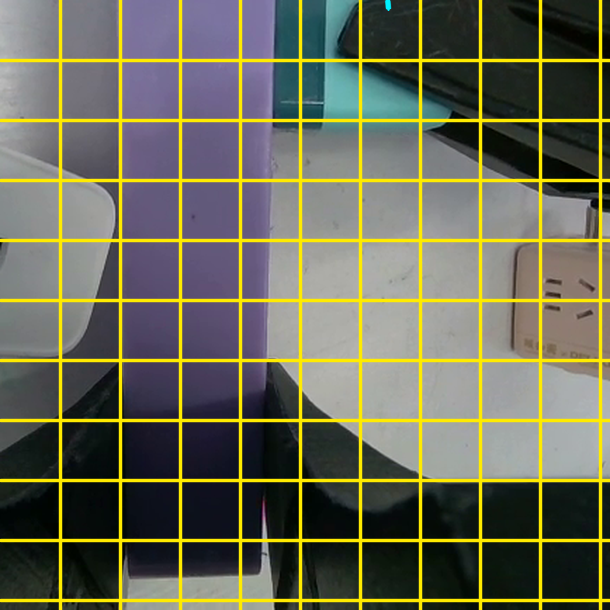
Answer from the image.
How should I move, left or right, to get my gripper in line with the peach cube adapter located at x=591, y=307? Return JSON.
{"result": "right"}

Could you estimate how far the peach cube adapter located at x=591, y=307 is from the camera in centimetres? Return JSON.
{"result_cm": 24.7}

